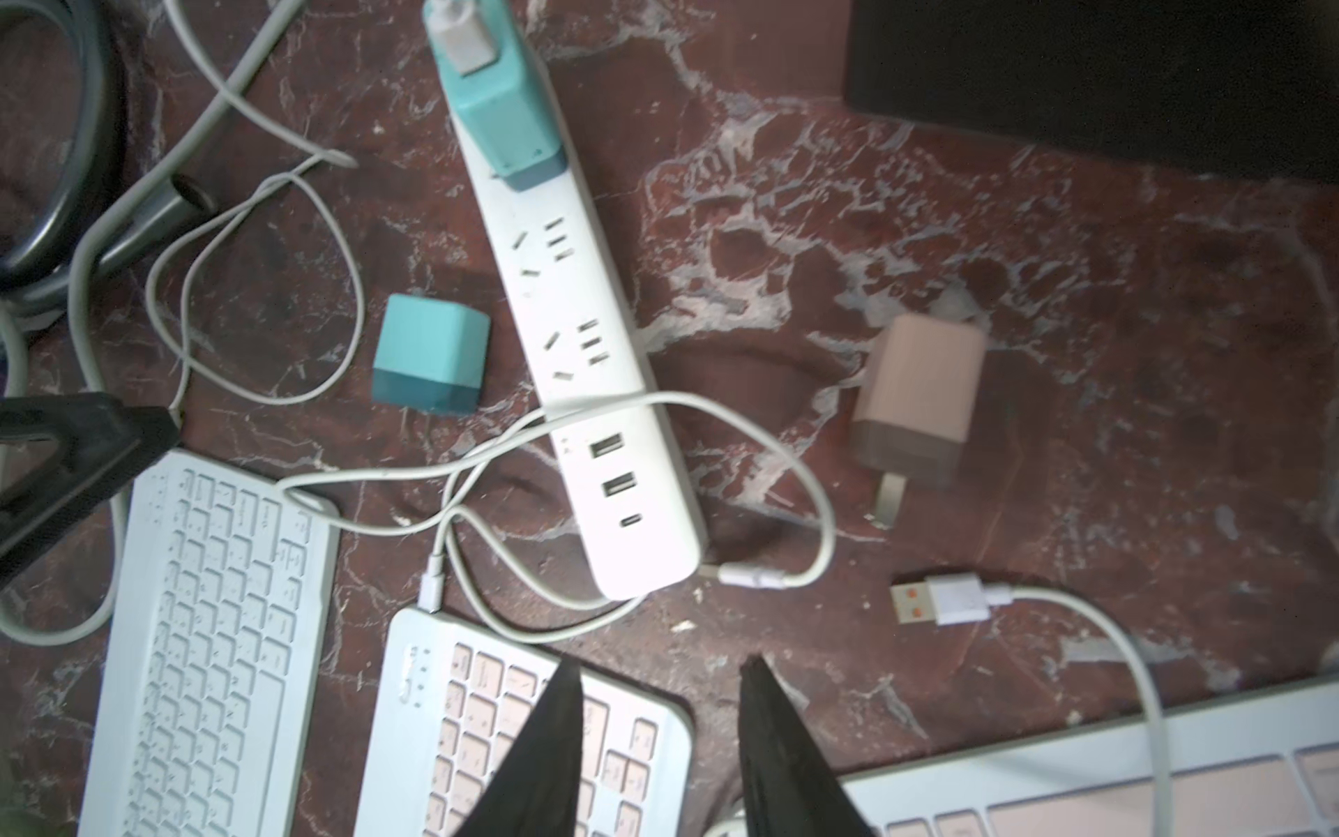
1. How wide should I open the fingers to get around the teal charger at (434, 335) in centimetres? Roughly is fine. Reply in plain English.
roughly 5 centimetres
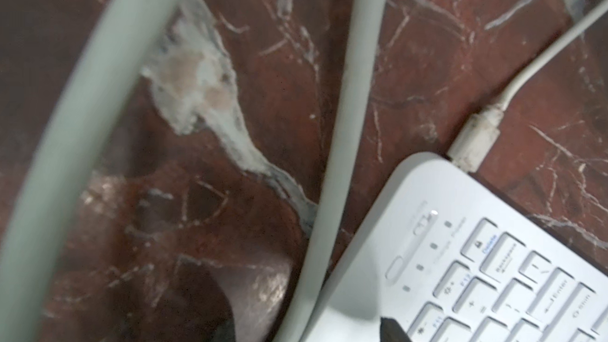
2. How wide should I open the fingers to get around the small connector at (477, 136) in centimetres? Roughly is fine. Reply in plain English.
roughly 1 centimetre
